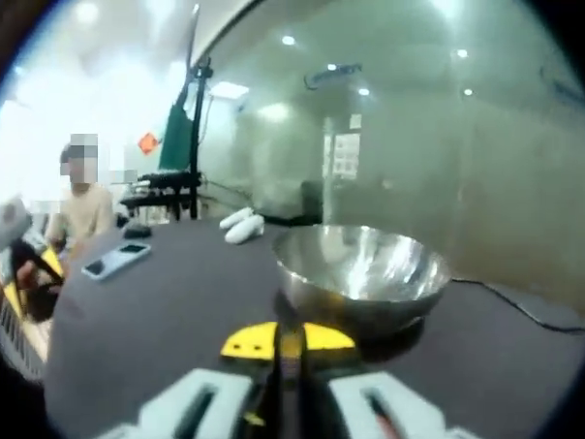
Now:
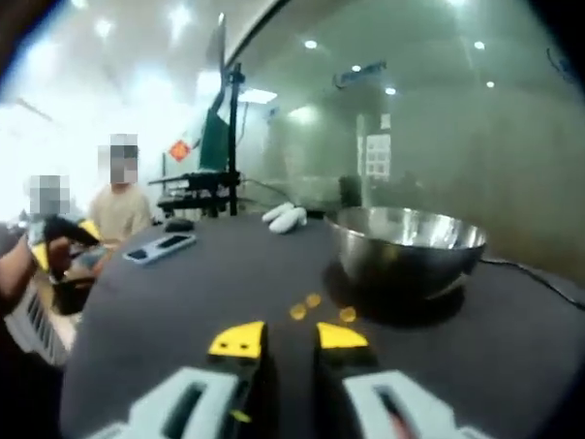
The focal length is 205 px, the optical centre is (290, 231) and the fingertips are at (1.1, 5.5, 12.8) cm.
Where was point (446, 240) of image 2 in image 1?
[404, 270]
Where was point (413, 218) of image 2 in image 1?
[370, 240]
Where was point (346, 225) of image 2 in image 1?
[296, 249]
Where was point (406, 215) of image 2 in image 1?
[363, 235]
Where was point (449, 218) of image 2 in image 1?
[410, 240]
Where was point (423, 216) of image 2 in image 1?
[381, 239]
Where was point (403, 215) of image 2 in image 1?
[360, 235]
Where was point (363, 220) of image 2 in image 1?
[316, 241]
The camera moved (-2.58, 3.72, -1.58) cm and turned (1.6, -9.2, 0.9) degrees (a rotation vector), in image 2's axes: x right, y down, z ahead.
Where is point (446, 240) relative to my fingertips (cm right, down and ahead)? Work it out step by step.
Match in image 1: (404, 270)
Lens distortion: too large to triangulate
Depth ≈ 21.0 cm
Right of the camera ≈ 20.6 cm
Down from the camera ≈ 1.2 cm
Offset = (right, down, depth) - fingertips = (20.6, 1.2, 21.0) - (1.1, 5.5, 12.8) = (19.5, -4.3, 8.2) cm
Between the fingers? no
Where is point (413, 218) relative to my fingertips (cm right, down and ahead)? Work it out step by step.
Match in image 1: (370, 240)
Lens distortion: too large to triangulate
Depth ≈ 26.9 cm
Right of the camera ≈ 18.6 cm
Down from the camera ≈ -1.9 cm
Offset = (right, down, depth) - fingertips = (18.6, -1.9, 26.9) - (1.1, 5.5, 12.8) = (17.5, -7.4, 14.1) cm
Between the fingers? no
